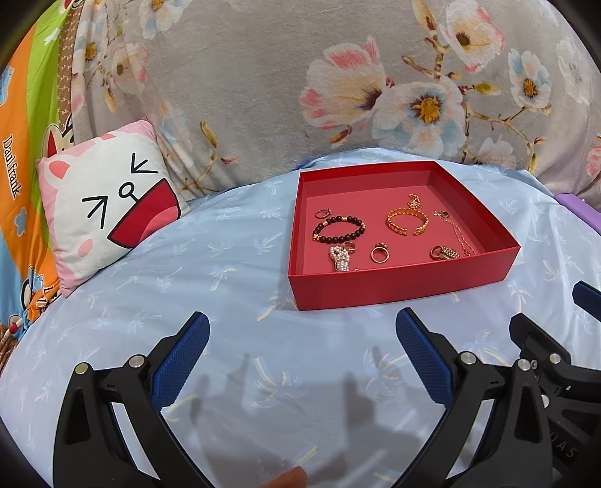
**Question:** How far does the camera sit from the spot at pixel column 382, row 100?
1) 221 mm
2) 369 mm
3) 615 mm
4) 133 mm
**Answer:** 2

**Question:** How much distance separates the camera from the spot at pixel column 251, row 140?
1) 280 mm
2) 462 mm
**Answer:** 2

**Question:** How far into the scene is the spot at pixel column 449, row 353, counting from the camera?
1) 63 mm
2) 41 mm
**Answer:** 1

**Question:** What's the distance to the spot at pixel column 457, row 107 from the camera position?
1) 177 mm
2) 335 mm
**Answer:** 2

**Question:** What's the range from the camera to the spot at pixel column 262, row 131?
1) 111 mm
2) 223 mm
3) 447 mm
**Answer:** 3

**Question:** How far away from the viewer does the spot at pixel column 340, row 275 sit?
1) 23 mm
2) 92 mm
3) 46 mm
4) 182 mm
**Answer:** 4

